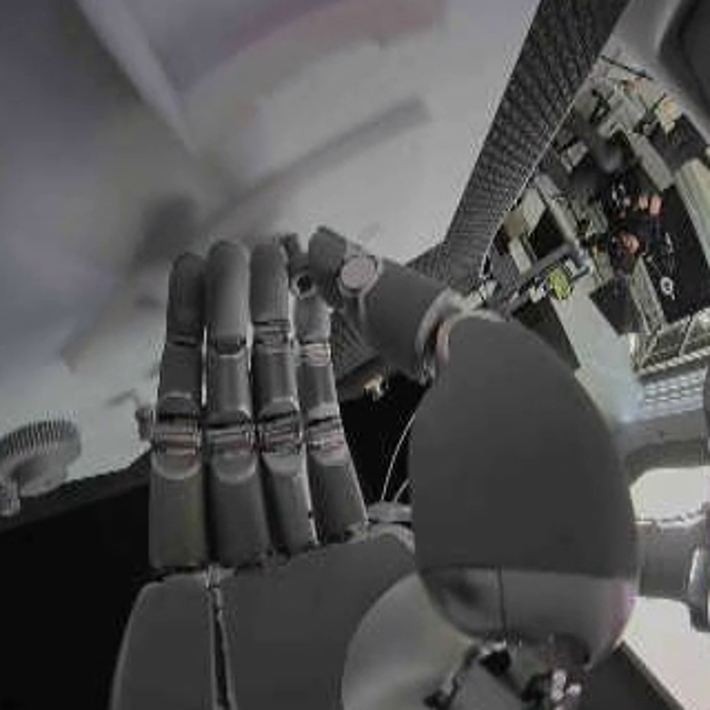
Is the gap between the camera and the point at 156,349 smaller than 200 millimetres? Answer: yes
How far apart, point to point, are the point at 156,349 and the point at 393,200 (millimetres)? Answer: Close to 138 millimetres.
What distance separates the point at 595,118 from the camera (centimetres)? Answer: I'd say 136 centimetres.
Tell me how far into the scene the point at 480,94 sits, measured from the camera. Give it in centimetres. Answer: Roughly 11 centimetres from the viewpoint.
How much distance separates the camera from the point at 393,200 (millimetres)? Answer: Depth: 148 millimetres.
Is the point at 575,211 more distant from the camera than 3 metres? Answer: no
